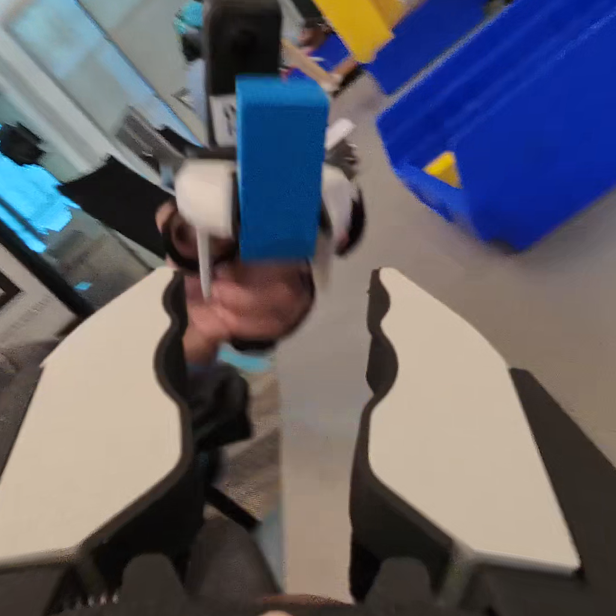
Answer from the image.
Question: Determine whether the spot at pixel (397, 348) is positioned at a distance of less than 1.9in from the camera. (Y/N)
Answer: N.

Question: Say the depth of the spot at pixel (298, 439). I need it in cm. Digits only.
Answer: 36.4

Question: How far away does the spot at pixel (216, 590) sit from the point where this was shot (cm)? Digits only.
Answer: 38.1

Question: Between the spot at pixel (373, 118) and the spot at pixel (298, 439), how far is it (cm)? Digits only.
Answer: 96.5

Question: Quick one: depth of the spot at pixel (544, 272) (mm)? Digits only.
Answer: 325

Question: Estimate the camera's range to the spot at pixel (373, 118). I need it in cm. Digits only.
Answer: 114.6

